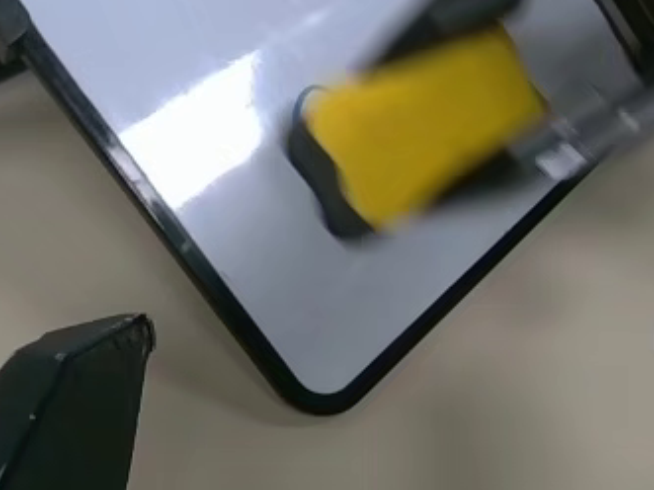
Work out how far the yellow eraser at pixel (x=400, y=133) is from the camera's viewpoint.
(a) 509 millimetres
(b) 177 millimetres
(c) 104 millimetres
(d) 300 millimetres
b
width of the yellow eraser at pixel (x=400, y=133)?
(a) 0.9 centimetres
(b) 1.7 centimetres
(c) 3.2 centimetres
c
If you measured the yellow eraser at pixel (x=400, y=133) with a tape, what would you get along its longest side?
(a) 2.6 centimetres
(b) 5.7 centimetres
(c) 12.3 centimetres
b
